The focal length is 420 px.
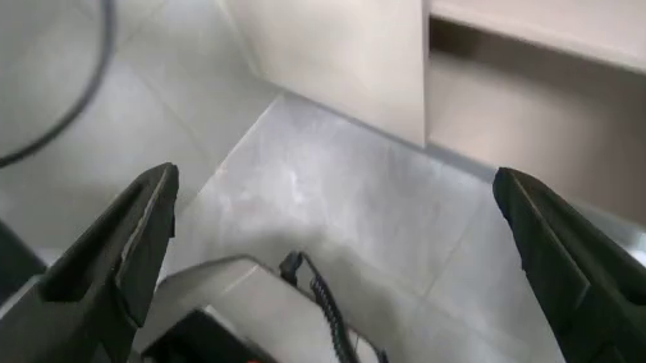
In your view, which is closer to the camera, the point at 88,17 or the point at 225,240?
the point at 88,17

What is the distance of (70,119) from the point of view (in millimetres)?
651

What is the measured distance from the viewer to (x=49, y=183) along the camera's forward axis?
0.683 metres

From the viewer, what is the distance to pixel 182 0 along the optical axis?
2.270ft

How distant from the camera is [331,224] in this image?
872 mm

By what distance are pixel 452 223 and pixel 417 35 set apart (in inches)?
16.43

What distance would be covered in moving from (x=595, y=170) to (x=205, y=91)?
705mm

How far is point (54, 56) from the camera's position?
0.594m

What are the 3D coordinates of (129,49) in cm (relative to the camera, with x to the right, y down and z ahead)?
(-32.0, -21.9, 67.9)

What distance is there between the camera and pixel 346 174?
910mm

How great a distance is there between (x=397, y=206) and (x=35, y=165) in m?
0.647

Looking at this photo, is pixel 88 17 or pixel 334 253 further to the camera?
pixel 334 253

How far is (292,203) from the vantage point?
3.005 feet

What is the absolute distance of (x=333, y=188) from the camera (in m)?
0.904

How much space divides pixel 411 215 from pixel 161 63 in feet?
1.797

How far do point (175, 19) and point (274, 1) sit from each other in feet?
0.672

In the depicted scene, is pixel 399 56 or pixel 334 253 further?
pixel 334 253

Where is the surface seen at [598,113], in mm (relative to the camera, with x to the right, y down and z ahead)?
(433, -108, 671)

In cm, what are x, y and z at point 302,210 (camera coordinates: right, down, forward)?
(-4.5, 6.3, 90.3)

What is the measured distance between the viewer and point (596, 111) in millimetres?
672

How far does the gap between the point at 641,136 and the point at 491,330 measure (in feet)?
1.240
